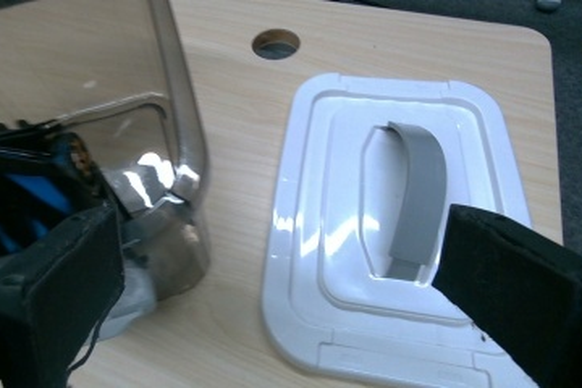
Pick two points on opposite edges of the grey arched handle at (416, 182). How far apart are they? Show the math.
Actual size: about 10.3 cm
Edge pixels: (416, 126), (416, 278)
Size in pixels = 278 - 126 = 152 px
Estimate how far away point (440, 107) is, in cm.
29.1
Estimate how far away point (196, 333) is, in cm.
22.3
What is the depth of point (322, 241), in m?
0.238
